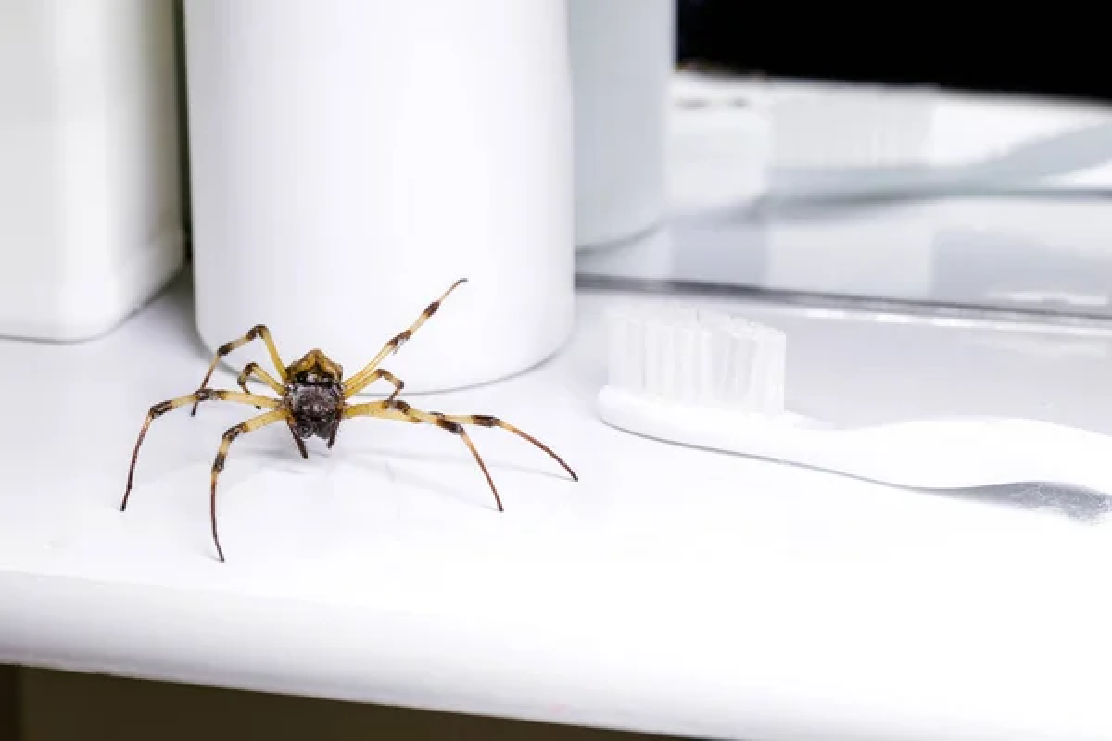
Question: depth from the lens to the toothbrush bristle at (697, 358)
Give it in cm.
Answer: About 38.4cm.

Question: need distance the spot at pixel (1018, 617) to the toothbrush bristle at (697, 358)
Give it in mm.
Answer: About 68mm.

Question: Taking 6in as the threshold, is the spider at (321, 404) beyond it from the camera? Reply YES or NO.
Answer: YES.

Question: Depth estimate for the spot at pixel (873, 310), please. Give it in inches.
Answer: About 17.4in.

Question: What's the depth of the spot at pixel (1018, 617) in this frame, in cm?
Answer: About 33.6cm.

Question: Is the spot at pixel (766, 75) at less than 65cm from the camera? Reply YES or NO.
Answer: YES.

